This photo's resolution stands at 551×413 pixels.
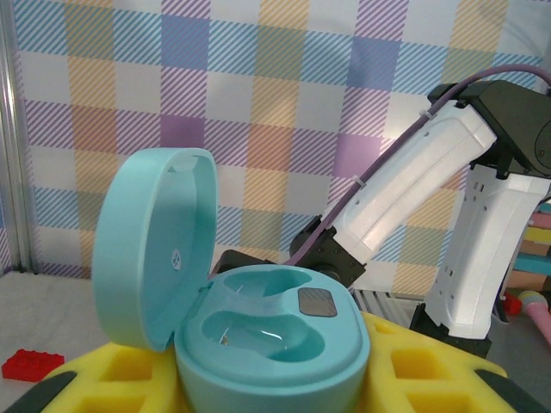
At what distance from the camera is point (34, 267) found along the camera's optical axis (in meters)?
0.745

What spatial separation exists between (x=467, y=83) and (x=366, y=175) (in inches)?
5.08

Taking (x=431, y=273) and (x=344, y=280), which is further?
(x=431, y=273)

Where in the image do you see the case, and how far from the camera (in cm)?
(284, 344), 7.2 cm

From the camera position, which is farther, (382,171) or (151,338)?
(382,171)

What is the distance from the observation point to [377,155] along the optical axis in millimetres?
680

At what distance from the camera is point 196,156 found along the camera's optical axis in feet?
0.267

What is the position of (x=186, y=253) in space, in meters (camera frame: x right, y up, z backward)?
(-0.022, -0.012, -0.088)

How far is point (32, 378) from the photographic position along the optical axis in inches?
17.29

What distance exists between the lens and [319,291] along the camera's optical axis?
87mm

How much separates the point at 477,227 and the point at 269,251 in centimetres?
45.1

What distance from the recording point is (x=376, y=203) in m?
0.334

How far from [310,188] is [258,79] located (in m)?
0.236

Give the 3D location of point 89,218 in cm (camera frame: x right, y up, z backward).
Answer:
(-39.3, -2.3, -72.7)

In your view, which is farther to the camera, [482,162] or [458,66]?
[458,66]

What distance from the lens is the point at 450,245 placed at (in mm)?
398

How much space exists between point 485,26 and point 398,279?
52.3cm

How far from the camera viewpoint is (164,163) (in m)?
0.061
